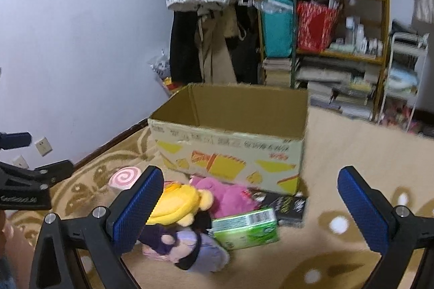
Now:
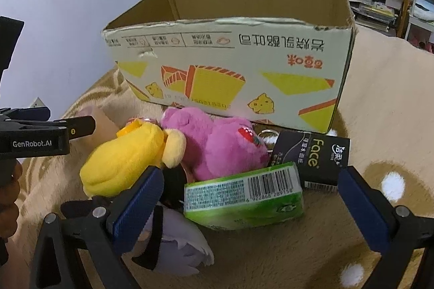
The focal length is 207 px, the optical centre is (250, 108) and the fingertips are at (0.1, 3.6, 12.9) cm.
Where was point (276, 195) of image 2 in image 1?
[262, 222]
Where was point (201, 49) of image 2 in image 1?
[222, 146]
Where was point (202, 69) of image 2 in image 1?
[221, 156]
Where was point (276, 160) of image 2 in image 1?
[263, 209]
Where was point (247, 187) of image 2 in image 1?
[247, 219]
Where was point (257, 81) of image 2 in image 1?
[253, 165]
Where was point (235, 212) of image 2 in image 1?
[241, 232]
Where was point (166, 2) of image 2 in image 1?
[187, 98]
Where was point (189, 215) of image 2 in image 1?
[215, 235]
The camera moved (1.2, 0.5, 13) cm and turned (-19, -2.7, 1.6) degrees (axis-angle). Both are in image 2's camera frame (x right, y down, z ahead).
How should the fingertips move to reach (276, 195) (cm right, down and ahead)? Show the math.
Match in image 1: (262, 222)
Lens distortion: too large to triangulate
Depth by eye ≈ 11.1 cm
Right of the camera ≈ 1.5 cm
Down from the camera ≈ 5.0 cm
From the fingertips = (right, down, depth) − fingertips = (1.5, 5.0, 11.1) − (0.1, 3.6, 12.9) = (1.4, 1.4, -1.8) cm
Between the fingers? yes
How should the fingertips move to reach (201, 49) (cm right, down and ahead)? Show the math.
Match in image 1: (222, 146)
Lens distortion: small
Without the rotation = (222, 146) rotated by (19, 2.7, -1.6) degrees = (232, 77)
Parallax in x = 232 − 201 = 31 px
Pixels from centre = 232 − 250 = -18 px
Depth = (focal length × move right − pixels from centre × move ahead) ÷ parallax = (207 × 1.2 − (-18) × 13) ÷ 31 = (248.4 − (-234)) ÷ 31 = 482.4 ÷ 31 = 15.6 cm
Right of the camera ≈ -3.9 cm
Down from the camera ≈ -4.6 cm
From the fingertips = (right, down, depth) − fingertips = (-3.9, -4.6, 15.6) − (0.1, 3.6, 12.9) = (-4.0, -8.2, 2.7) cm
Between the fingers? no
